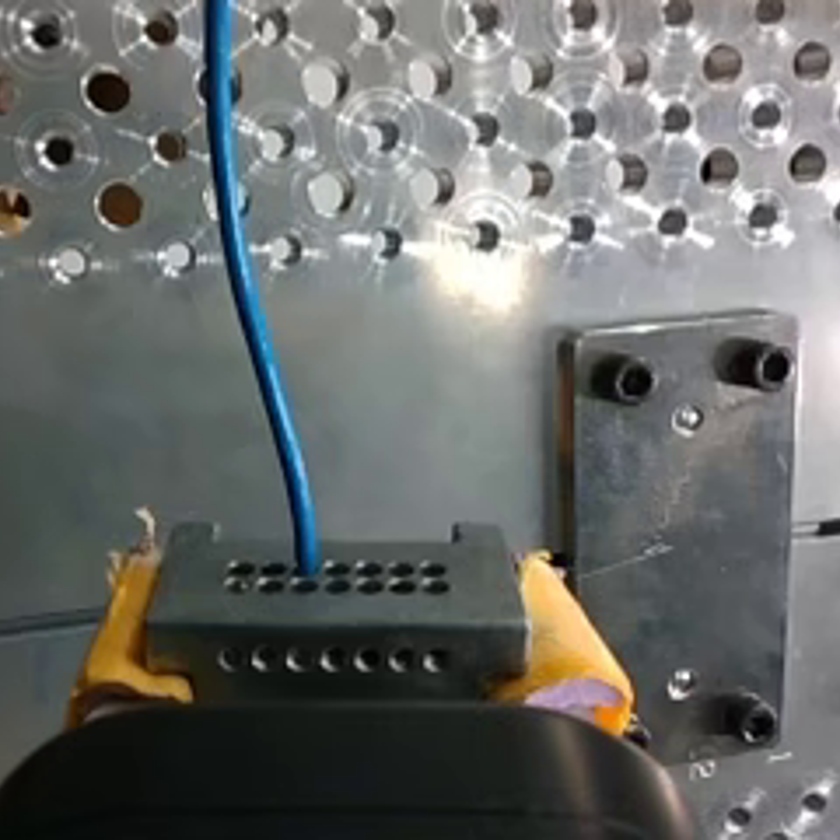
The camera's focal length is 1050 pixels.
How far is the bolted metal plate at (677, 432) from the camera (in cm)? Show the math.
True size ≈ 9.9 cm
Opposite edges: (679, 323), (679, 761)
Size in pixels = 761 - 323 = 438 px
Distance from the camera = focal length · true size / size in pixels = 1050 · 9.9 / 438 = 23.7 cm
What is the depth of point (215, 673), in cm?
11.1
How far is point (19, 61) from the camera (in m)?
0.186
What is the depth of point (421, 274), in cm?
20.8
